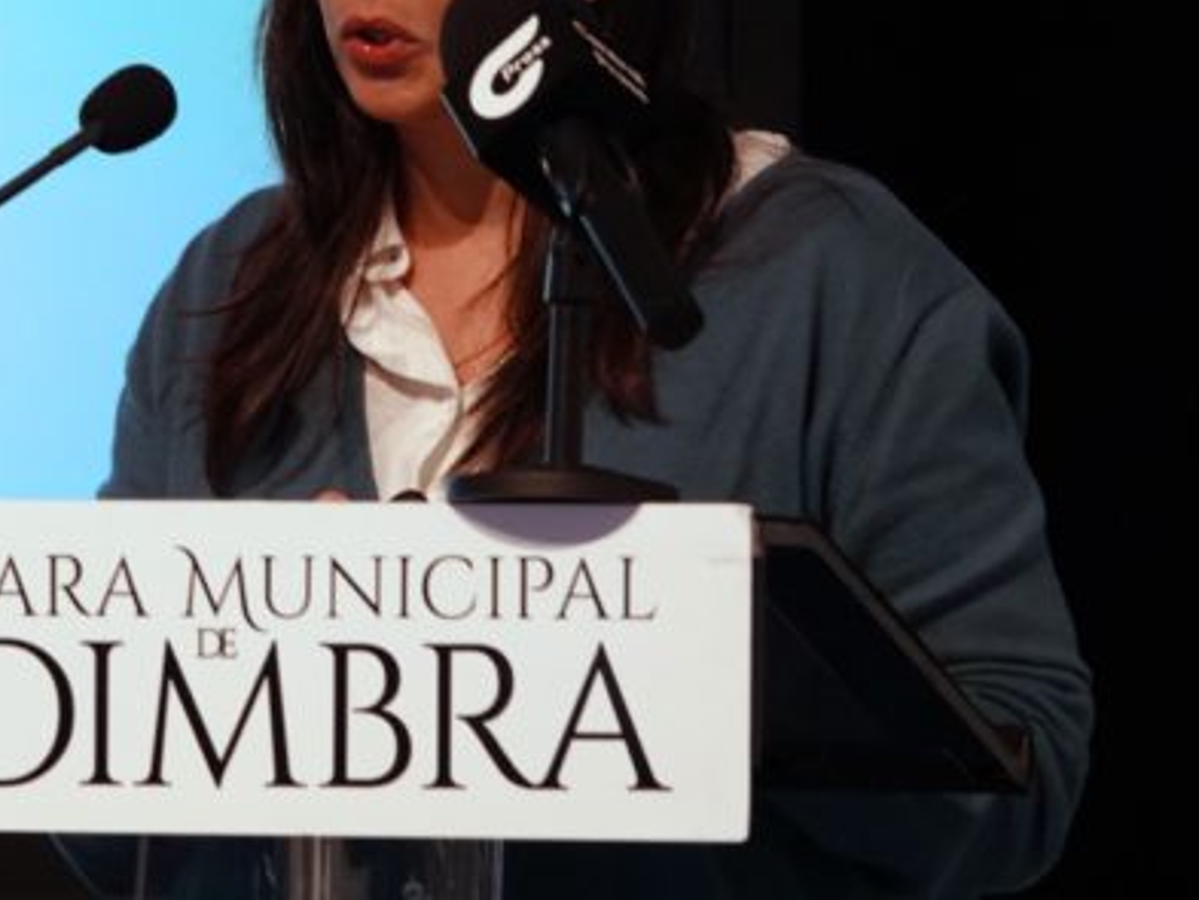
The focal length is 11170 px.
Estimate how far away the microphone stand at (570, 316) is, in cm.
538.0
